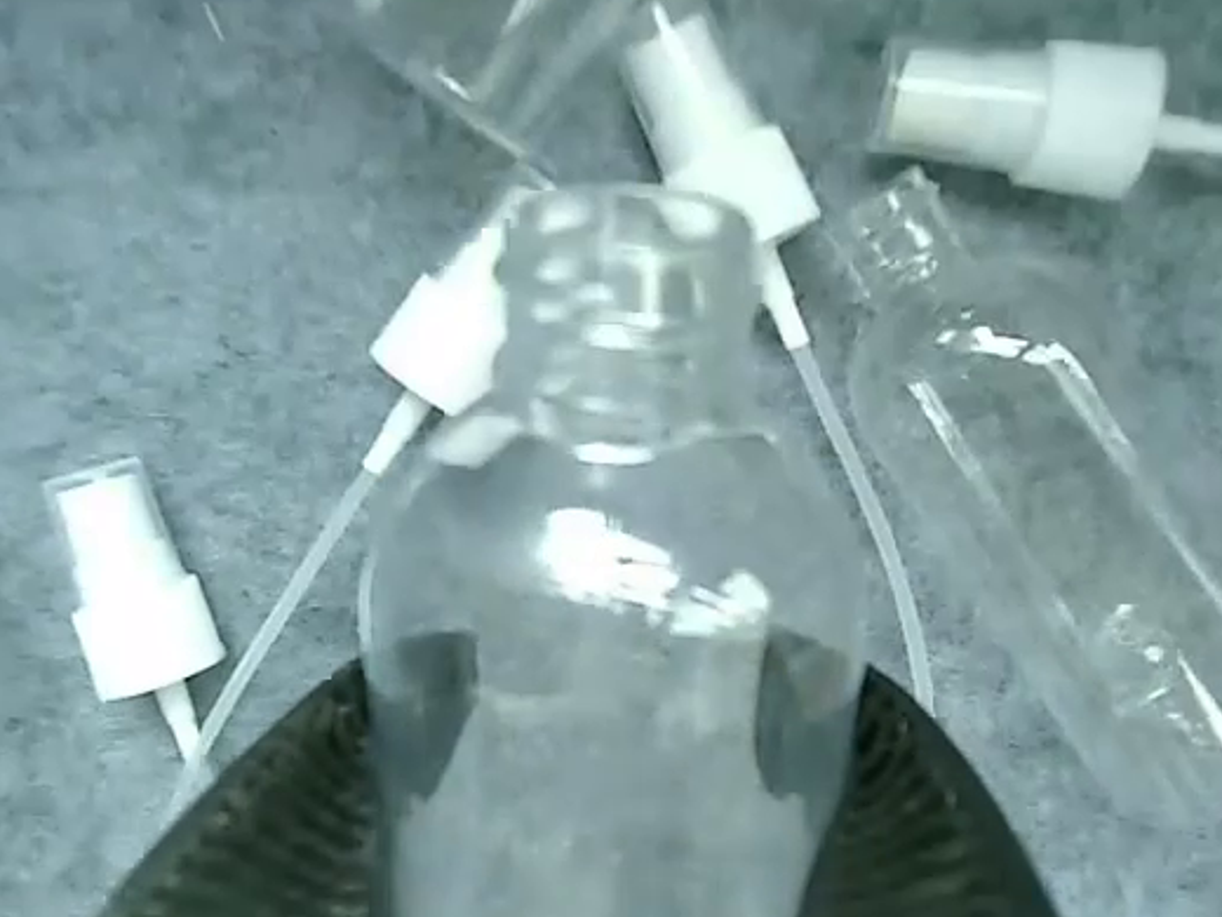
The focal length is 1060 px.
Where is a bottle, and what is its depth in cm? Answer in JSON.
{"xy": [1176, 671], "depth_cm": 19.8}
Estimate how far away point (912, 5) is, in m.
0.179
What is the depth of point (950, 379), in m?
0.191
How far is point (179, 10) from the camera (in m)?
0.187
